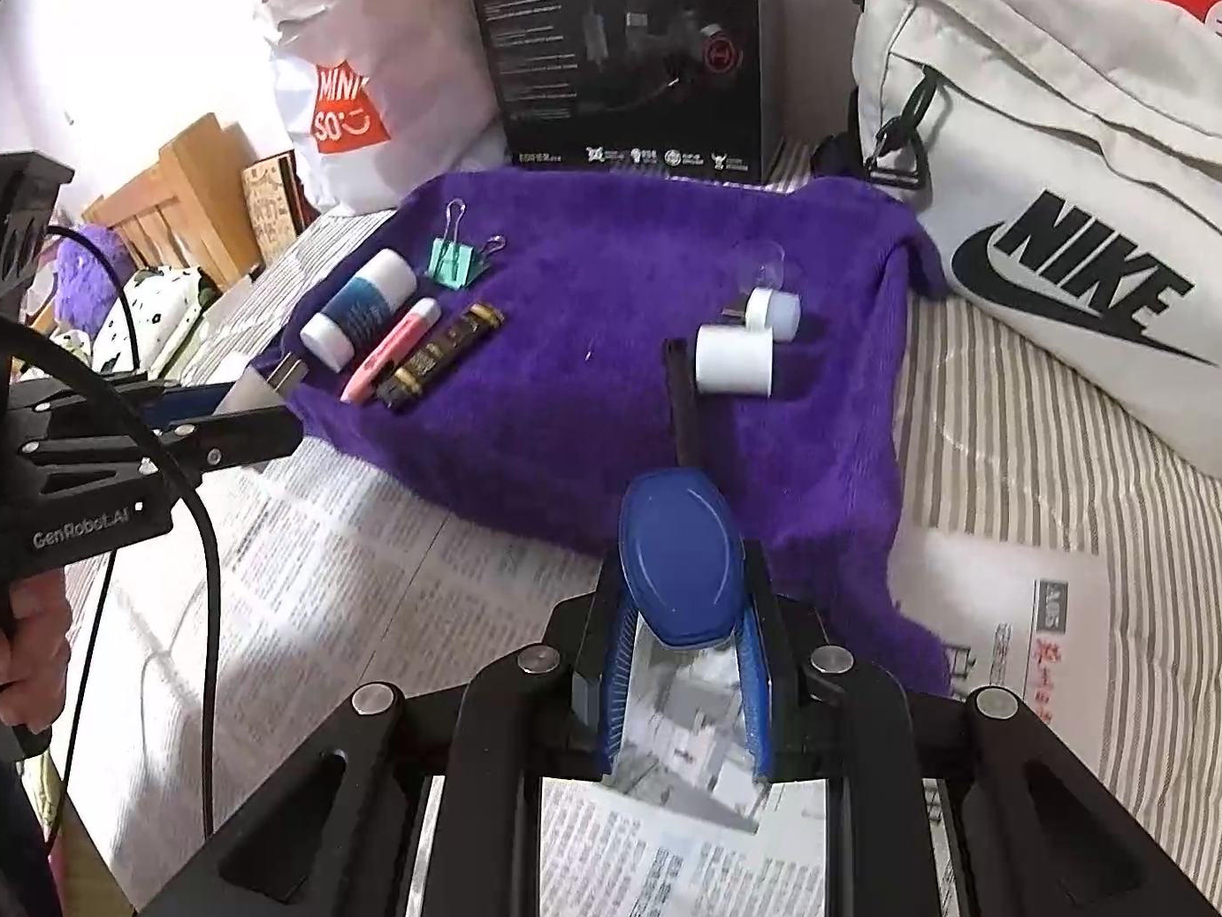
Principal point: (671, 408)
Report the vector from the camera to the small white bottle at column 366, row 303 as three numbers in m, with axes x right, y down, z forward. (-0.185, -0.066, 0.272)
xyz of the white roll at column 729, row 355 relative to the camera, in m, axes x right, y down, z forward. (0.018, -0.025, 0.219)
